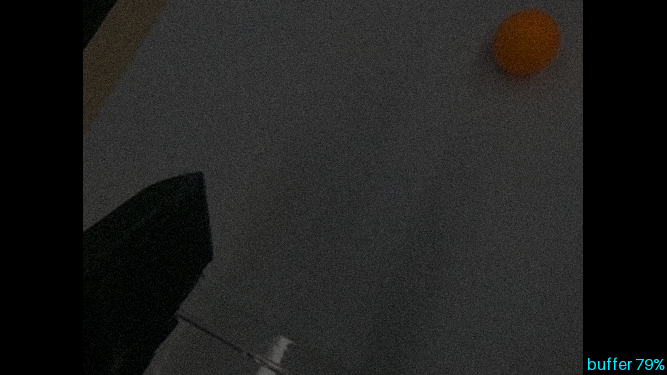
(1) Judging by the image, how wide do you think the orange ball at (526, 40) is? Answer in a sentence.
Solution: It measures about 4.0 cm.
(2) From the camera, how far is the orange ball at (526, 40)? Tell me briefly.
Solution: 23.3 cm, roughly.
